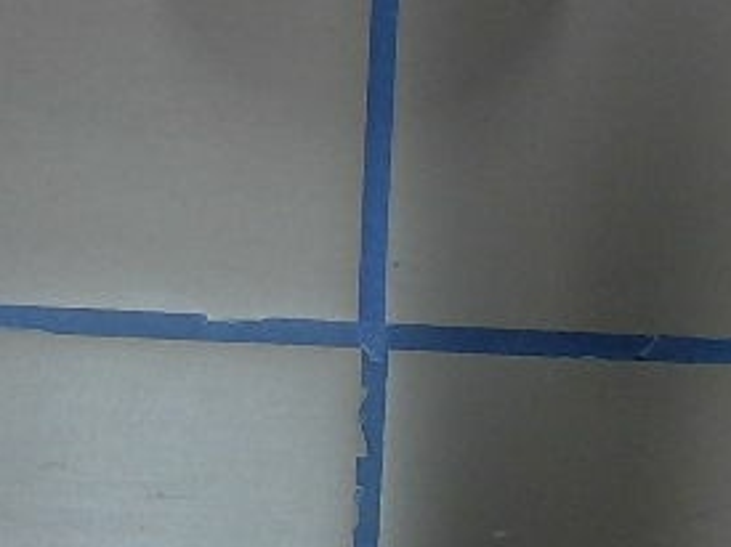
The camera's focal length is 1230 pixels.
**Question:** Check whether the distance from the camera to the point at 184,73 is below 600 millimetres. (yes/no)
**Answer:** yes

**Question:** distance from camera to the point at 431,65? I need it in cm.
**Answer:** It's roughly 46.0 centimetres from the lens.

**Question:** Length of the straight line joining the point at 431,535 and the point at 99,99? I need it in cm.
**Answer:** About 20.6 centimetres apart.

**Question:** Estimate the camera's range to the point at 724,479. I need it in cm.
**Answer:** The depth is 46.2 centimetres.

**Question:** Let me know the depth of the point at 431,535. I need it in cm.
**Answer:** I'd say 46.8 centimetres.

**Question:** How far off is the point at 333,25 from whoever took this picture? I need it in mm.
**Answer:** Depth: 461 millimetres.

